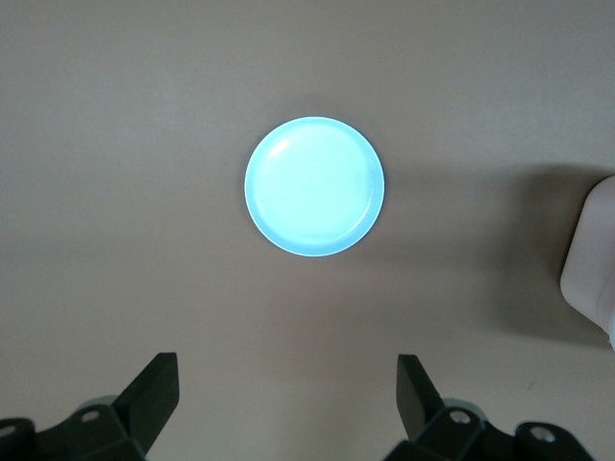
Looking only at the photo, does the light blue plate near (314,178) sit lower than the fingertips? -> No.
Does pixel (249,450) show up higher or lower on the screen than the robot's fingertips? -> Pixel (249,450) is lower in the shot.
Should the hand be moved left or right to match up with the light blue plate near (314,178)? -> Pretty sure it's right.
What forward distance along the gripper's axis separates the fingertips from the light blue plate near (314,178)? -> Roughly 350 millimeters ahead of the tips.
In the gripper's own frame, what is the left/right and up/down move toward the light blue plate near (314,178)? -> Go 15 millimeters to the right and 108 millimeters up.
